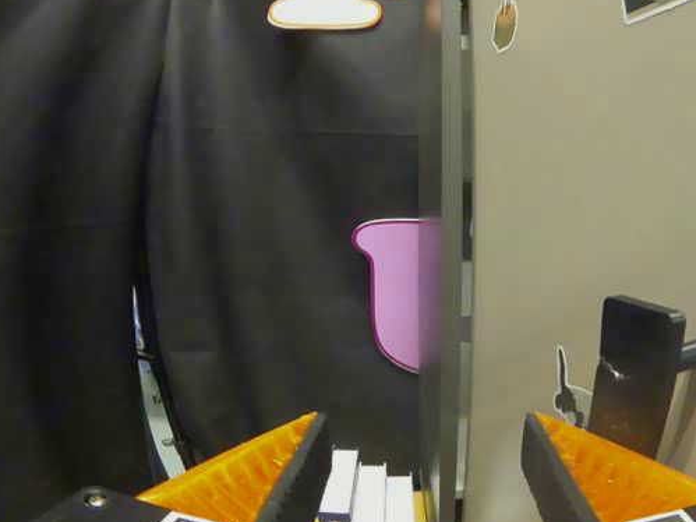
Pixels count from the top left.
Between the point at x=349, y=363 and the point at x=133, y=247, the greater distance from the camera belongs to the point at x=349, y=363.
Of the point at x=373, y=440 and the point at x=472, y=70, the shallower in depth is the point at x=472, y=70.
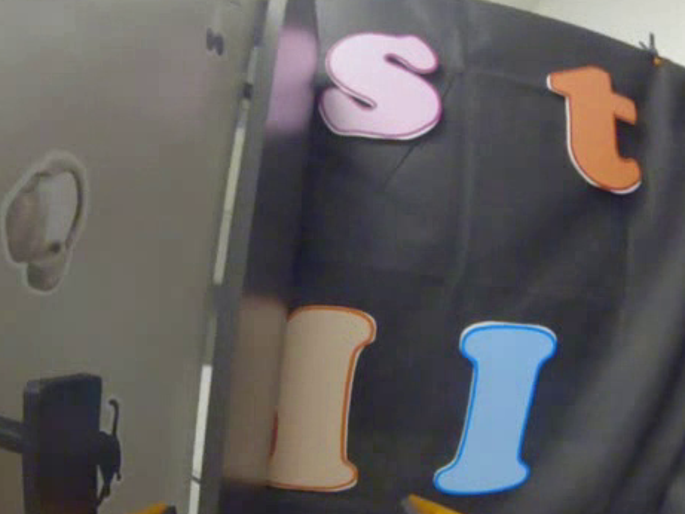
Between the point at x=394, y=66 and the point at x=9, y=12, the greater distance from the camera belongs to the point at x=394, y=66.
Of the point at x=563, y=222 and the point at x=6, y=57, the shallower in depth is the point at x=6, y=57.
